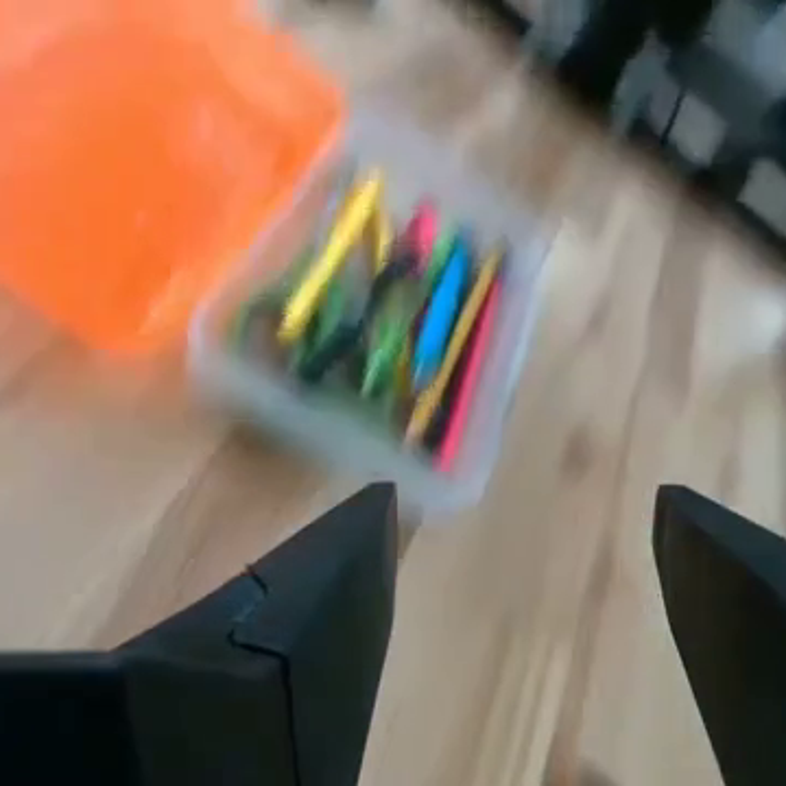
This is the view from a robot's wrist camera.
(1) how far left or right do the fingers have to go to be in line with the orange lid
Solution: Left: 18 centimeters
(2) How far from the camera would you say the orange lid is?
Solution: 31 centimeters
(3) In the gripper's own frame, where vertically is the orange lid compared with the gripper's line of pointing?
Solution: Up: 6 centimeters
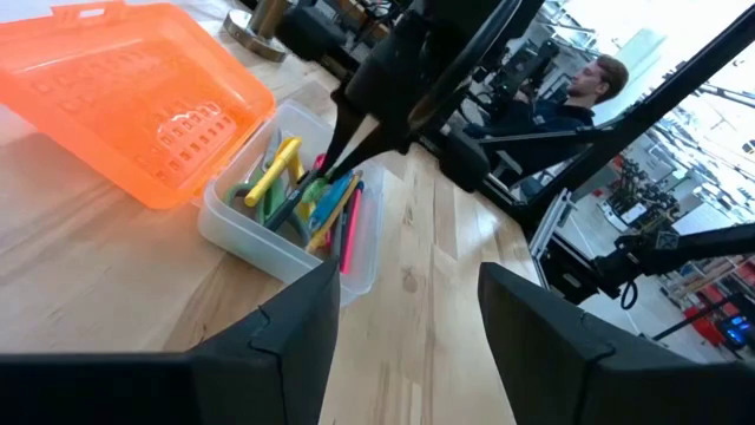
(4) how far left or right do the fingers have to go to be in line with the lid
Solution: Left: 21 centimeters
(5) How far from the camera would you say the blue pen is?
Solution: 35 centimeters
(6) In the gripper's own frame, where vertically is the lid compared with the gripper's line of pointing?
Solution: Up: 5 centimeters
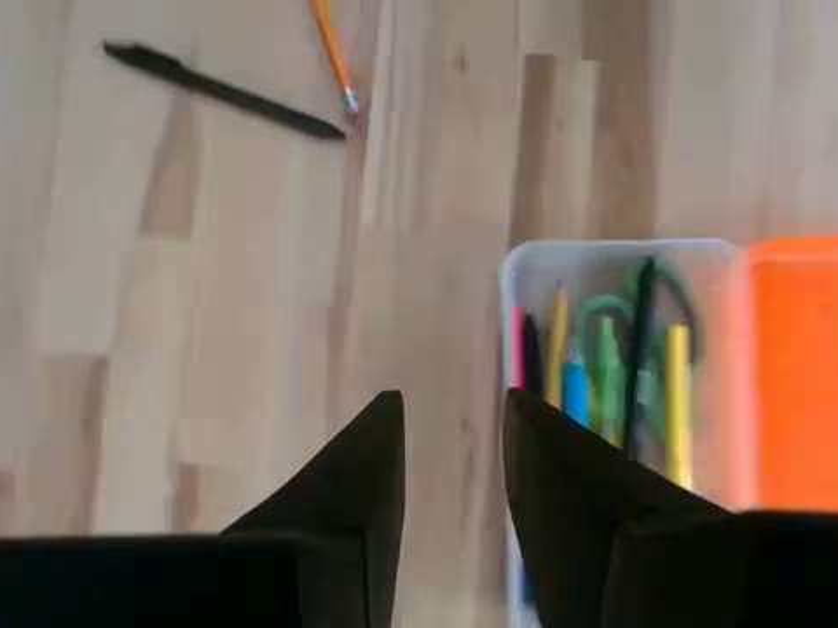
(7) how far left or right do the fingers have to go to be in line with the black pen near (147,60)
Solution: Left: 15 centimeters
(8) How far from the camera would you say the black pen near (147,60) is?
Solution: 32 centimeters
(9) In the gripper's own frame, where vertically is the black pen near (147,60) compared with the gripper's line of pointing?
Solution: Up: 8 centimeters
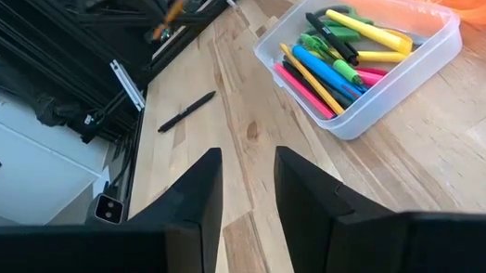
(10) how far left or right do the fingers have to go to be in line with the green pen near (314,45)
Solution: Right: 10 centimeters
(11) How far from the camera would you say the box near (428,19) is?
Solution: 25 centimeters
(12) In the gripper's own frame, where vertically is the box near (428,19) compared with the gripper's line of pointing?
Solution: Up: 4 centimeters
